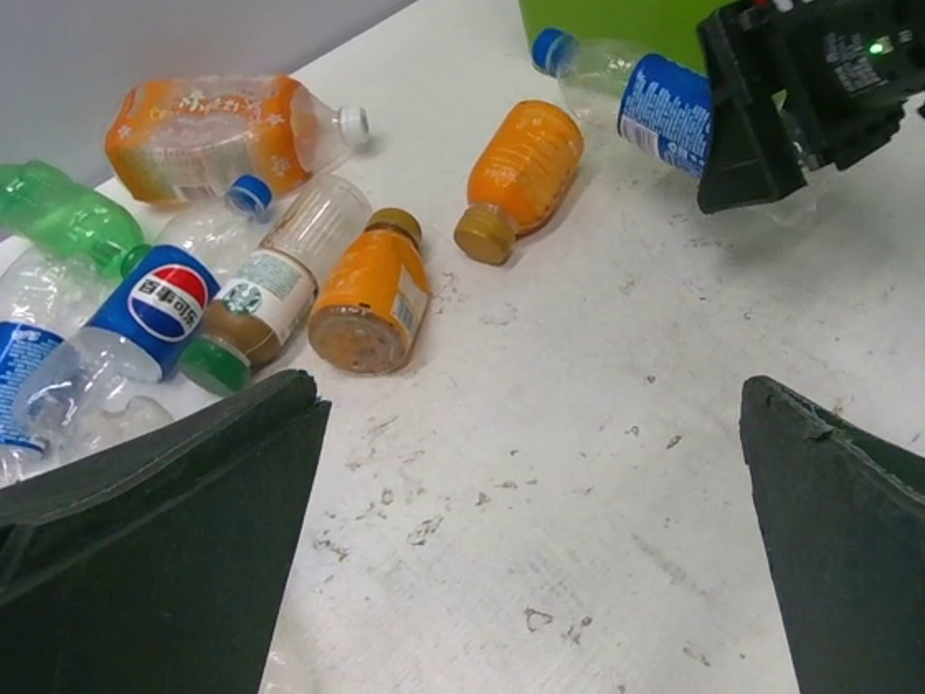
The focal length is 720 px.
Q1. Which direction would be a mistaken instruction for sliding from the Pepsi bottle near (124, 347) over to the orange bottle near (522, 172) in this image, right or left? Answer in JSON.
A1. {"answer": "left"}

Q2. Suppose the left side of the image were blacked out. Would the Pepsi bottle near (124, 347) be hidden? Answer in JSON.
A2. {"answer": "yes"}

